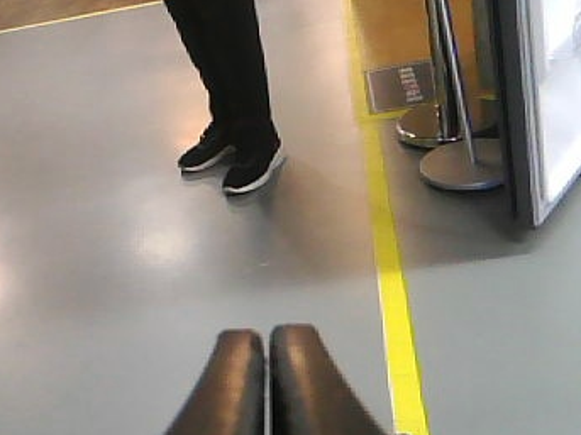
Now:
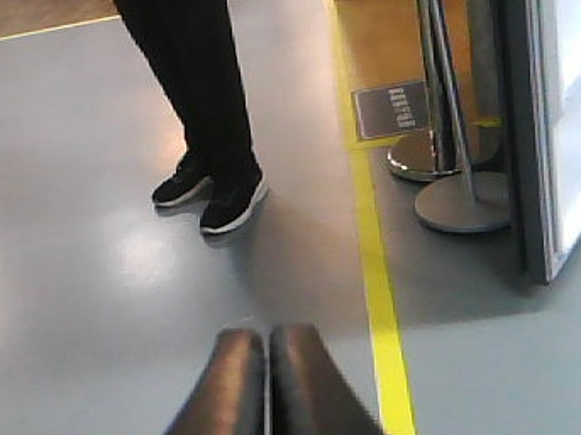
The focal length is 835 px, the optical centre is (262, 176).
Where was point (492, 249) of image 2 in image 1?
[488, 204]
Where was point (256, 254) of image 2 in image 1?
[274, 210]
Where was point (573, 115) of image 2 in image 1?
[559, 76]
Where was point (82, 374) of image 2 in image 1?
[118, 311]
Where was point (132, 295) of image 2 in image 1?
[162, 246]
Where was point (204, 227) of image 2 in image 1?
[226, 187]
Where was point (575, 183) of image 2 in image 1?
[561, 141]
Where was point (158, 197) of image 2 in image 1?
[184, 162]
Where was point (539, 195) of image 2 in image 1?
[527, 148]
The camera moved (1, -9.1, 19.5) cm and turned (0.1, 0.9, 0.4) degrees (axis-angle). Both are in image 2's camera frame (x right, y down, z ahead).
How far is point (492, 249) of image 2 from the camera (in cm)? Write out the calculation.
Same point in image 1: (488, 204)
Lens distortion: small
Without the rotation = (488, 204) rotated by (-0.1, -0.9, -0.4) degrees = (474, 204)
Parallax in y = 204 − 249 = -45 px
Pixels from centre = 204 − 176 = 28 px
Depth = (focal length × move down − pixels from centre × move ahead) / parallax = (835 × (-9.1) − 28 × 19.5) / (-45) = (-7598.5 − 546) / (-45) = -8144.5 / (-45) = 181.0 cm
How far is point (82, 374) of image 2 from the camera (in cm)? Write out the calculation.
Same point in image 1: (118, 311)
Lens distortion: small
Without the rotation = (118, 311) rotated by (-0.1, -0.9, -0.4) degrees = (105, 314)
Parallax in y = 314 − 374 = -60 px
Pixels from centre = 314 − 176 = 138 px
Depth = (focal length × move down − pixels from centre × move ahead) / parallax = (835 × (-9.1) − 138 × 19.5) / (-60) = (-7598.5 − 2691) / (-60) = -10289.5 / (-60) = 171.5 cm
